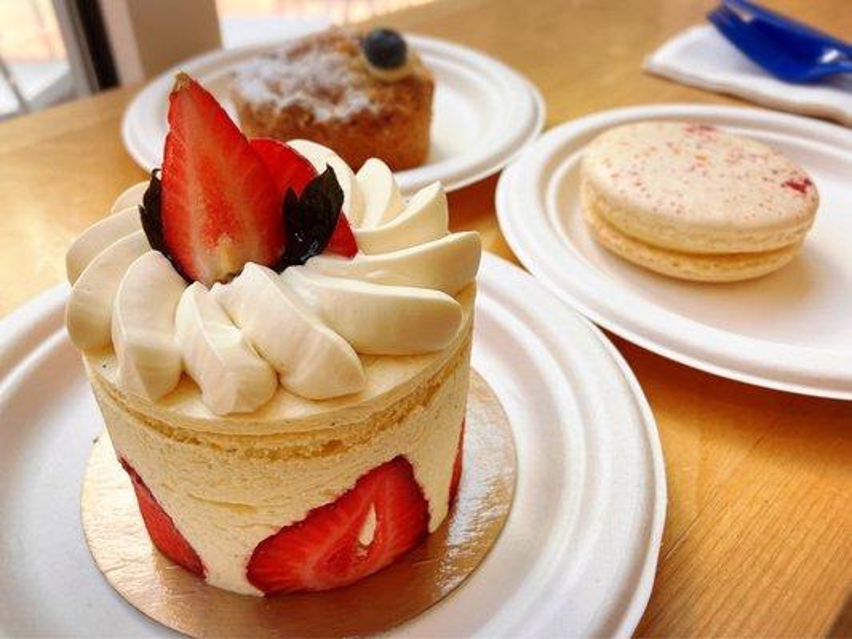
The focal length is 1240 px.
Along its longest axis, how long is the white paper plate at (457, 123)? 14.9cm
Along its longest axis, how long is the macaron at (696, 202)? 6.6cm
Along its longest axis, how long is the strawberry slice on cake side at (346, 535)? 3.9cm
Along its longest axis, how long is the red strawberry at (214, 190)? 4.0cm
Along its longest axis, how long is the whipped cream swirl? 7.9cm
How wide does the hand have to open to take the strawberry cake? 7.6cm
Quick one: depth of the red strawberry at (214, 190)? 23.8cm
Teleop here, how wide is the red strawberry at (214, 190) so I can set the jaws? 2.2cm
